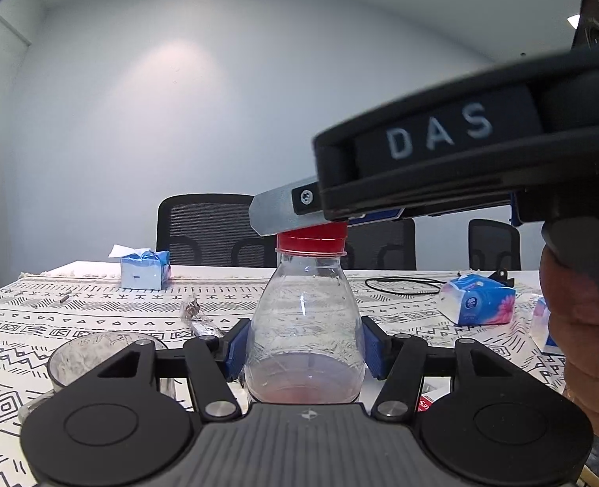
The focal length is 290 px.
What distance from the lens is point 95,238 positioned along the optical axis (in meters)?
1.50

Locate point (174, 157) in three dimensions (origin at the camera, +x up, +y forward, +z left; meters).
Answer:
(0.525, 1.602, 0.754)

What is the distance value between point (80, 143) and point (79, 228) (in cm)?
55.2

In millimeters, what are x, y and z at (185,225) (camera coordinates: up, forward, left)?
(67, 1015, 416)

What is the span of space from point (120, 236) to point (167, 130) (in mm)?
699

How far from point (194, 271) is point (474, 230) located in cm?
123.6

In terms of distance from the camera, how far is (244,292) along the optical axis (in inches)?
25.16

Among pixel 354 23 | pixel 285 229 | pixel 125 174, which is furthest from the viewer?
pixel 354 23

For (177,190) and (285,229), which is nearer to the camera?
(285,229)

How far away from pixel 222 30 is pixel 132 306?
6.445ft

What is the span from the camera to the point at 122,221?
1.54 meters

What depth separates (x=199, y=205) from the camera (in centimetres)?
103.1

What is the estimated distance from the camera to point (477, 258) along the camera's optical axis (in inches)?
48.65

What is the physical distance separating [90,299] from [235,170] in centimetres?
134.5

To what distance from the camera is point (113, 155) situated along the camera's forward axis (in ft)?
4.91

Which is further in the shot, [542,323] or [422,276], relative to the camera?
[422,276]

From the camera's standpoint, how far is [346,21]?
1761 millimetres

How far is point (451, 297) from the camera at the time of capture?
503 mm

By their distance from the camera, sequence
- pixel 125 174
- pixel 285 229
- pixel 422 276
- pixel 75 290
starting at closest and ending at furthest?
pixel 285 229, pixel 75 290, pixel 422 276, pixel 125 174

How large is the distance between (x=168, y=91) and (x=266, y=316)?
1.93 meters

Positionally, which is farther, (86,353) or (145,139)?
(145,139)

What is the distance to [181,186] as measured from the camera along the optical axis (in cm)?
162.8

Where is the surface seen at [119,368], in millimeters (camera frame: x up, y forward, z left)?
(-38, 74, 57)
